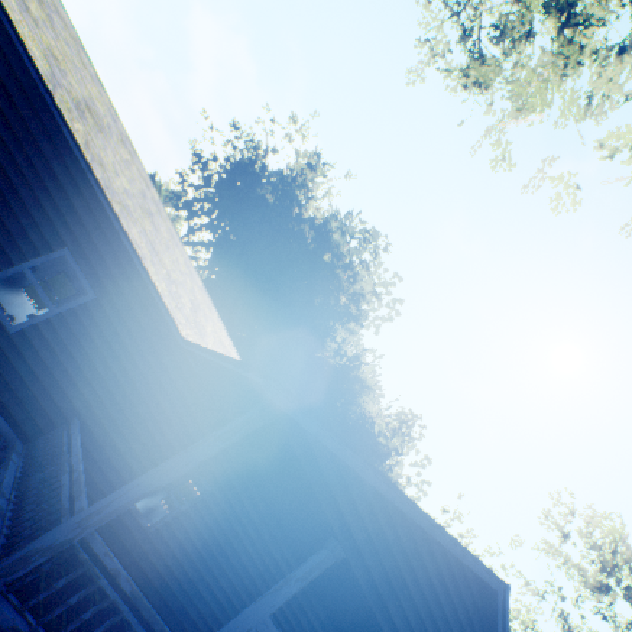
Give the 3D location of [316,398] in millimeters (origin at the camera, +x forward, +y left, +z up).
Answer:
(43294, -94, -8009)

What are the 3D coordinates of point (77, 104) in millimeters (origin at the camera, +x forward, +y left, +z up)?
(9587, 4436, 3877)

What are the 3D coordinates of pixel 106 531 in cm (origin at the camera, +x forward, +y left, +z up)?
(976, 445, -464)

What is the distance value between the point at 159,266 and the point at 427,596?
8166 mm

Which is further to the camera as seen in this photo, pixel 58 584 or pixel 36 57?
pixel 36 57

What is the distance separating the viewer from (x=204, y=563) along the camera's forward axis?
10730mm

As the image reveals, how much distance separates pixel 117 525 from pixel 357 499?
20.0 feet

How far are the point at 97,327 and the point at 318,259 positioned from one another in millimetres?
31217

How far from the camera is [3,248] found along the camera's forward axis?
896 centimetres

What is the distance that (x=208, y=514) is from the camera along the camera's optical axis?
10744 mm

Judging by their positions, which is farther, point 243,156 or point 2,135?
point 243,156

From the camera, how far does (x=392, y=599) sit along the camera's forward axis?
278 inches

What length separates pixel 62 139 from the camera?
9.36 metres

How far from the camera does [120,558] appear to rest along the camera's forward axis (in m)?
9.90

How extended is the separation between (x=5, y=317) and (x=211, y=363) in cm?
445

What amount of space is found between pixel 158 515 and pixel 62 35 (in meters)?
17.2

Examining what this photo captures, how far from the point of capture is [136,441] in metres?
10.0

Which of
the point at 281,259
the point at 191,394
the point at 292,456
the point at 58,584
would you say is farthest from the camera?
the point at 281,259

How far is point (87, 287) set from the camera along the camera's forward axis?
955 cm

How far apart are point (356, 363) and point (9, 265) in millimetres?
38307

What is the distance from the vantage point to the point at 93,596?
7.64 metres

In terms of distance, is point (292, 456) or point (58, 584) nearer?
point (58, 584)

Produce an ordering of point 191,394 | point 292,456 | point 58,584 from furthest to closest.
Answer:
point 191,394 → point 292,456 → point 58,584
